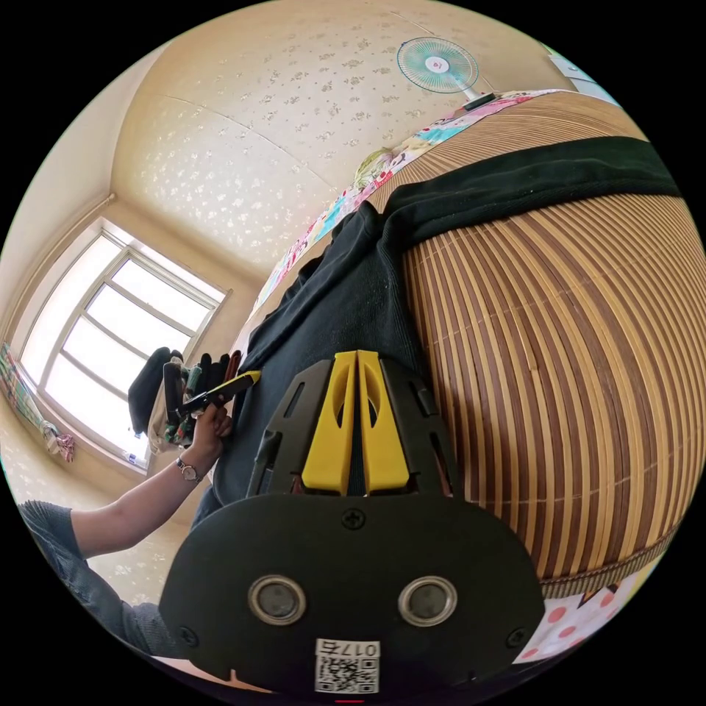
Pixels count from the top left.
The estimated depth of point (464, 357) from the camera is 112 millimeters.
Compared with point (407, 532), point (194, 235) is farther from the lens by 1574 millimeters.
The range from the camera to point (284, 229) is 1568 millimeters.
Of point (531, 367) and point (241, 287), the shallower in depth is point (531, 367).
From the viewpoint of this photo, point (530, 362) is 81 millimeters away.
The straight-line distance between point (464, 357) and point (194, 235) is 2721 millimeters.
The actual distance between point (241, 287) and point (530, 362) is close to 2501 millimeters.
